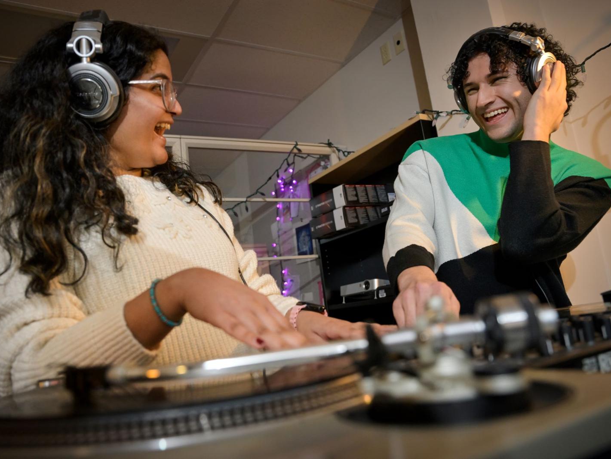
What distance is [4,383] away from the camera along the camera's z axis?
655 mm

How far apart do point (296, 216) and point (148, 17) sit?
148 centimetres

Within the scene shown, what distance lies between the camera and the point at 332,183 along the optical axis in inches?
114

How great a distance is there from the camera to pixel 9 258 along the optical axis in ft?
2.32

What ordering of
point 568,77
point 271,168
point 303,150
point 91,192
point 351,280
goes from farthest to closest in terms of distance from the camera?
point 271,168 > point 303,150 > point 351,280 > point 568,77 > point 91,192

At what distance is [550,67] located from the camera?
3.95ft

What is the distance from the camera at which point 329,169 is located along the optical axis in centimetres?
271

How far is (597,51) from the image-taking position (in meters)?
1.70

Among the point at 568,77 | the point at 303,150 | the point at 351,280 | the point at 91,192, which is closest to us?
the point at 91,192

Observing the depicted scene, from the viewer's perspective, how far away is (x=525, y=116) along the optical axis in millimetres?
1169

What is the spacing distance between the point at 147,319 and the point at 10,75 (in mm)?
697

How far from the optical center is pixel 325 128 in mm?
3584

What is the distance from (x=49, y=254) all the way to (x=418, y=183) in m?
0.91

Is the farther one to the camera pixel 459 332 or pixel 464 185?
pixel 464 185

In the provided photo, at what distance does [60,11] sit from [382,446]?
9.24ft

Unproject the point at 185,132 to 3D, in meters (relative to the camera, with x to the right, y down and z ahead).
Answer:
(-1.00, -0.80, 4.18)

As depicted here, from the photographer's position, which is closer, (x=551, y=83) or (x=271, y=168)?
(x=551, y=83)

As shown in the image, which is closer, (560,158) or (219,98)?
(560,158)

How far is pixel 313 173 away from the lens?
3442mm

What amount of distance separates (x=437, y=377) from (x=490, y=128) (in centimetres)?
109

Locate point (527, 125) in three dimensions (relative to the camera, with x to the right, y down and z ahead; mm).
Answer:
(501, -234, 1150)

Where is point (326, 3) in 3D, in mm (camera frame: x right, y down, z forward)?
(108, -1185, 2658)

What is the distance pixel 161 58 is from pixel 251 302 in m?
0.74
